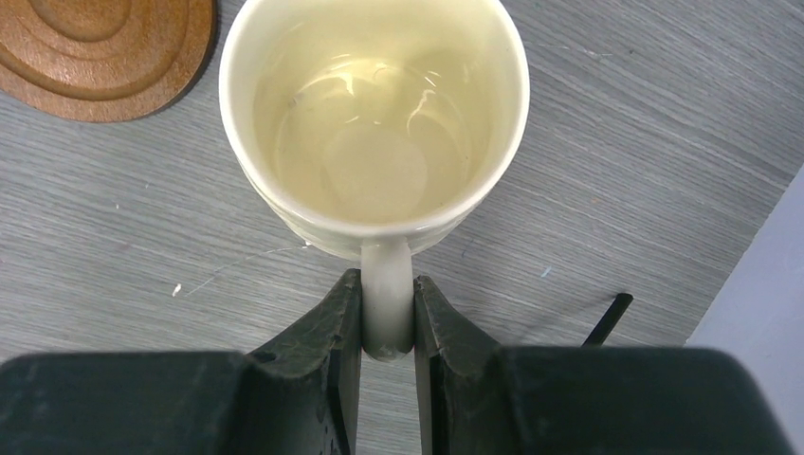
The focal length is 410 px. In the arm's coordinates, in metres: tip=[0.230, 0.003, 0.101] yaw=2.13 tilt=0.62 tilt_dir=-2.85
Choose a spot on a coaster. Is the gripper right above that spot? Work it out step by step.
Coaster: at (104, 57)
Going straight down, the gripper lands at: (388, 282)
Offset right in the picture ≈ -0.115 m
Offset up in the picture ≈ 0.085 m
Picture right, in the arm's axes = (cos(yaw), sin(yaw)) = (cos(2.13), sin(2.13)) = (-0.531, 0.848)
Picture up, in the arm's axes = (-sin(yaw), cos(yaw)) = (-0.848, -0.531)
Move = offset right · picture right + offset up · picture up = -0.115 · (-0.531, 0.848) + 0.085 · (-0.848, -0.531) = (-0.011, -0.143) m
New position = tip + move = (0.230, 0.003) + (-0.011, -0.143) = (0.219, -0.140) m
Distance to move = √((-0.011)² + (-0.143)²) = 0.143 m
Lined up (within 0.02 m)? 0.143 ≥ 0.02, so no
